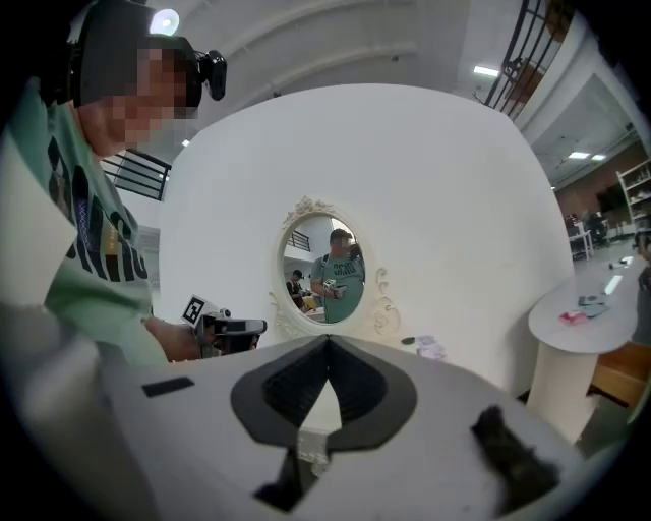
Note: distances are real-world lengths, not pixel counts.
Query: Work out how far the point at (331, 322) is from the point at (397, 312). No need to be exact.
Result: 322 mm
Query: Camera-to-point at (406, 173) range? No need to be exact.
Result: 662 mm
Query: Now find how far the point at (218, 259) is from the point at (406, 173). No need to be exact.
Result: 1305 mm
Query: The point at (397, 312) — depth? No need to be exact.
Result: 630 mm
